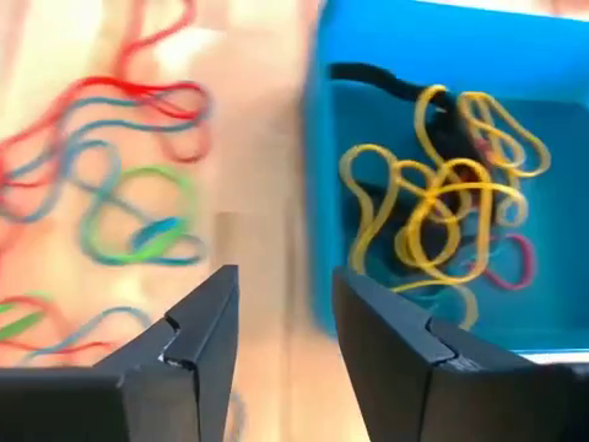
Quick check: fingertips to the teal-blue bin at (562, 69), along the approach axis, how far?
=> 19.5 cm
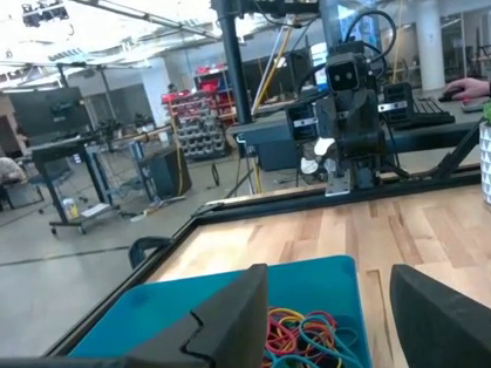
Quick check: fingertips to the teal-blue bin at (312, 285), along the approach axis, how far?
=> 25.9 cm
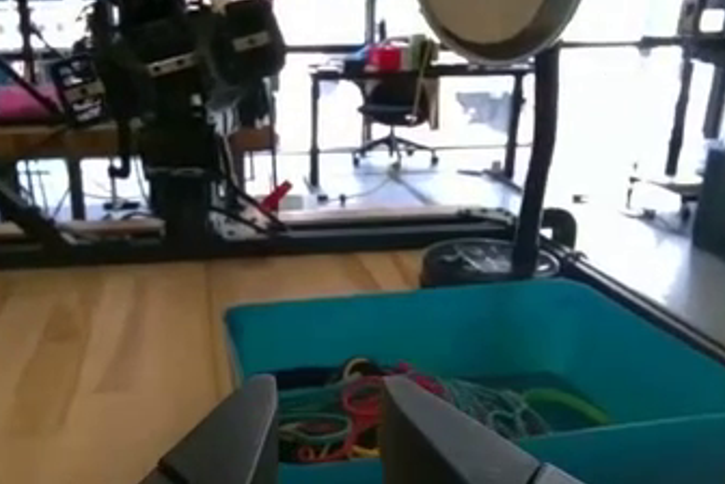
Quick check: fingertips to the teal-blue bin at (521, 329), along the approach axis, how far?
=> 36.7 cm
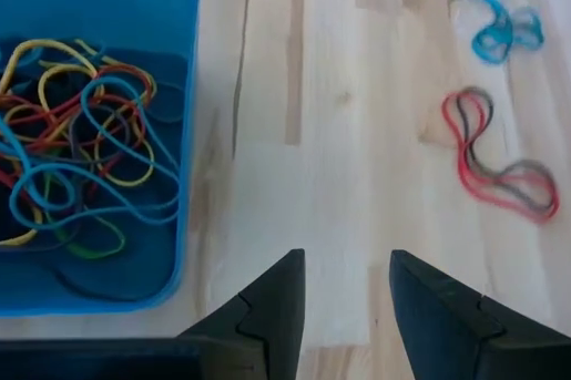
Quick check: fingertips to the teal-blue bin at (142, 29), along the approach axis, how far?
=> 15.9 cm
